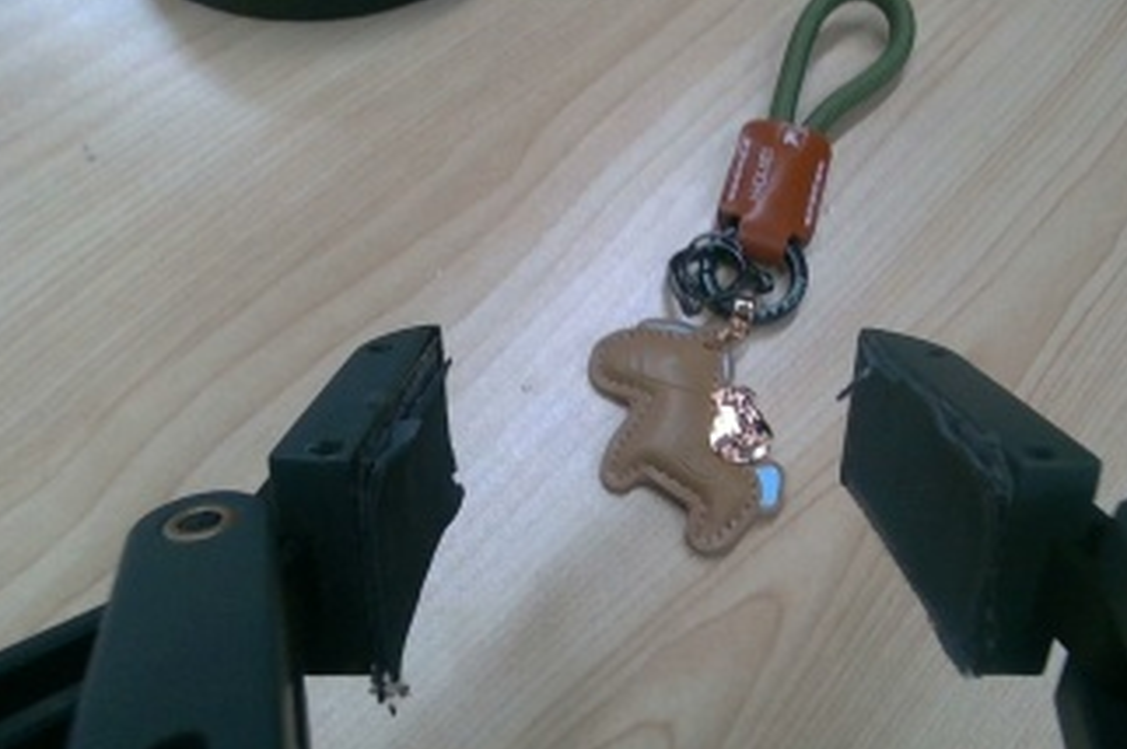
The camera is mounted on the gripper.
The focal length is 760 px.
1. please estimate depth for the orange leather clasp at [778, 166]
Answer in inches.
7.8 in.
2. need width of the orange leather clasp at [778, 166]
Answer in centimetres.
2.5 cm.
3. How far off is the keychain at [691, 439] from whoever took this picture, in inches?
6.9 in.
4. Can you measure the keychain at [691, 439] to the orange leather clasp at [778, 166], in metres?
0.078 m.
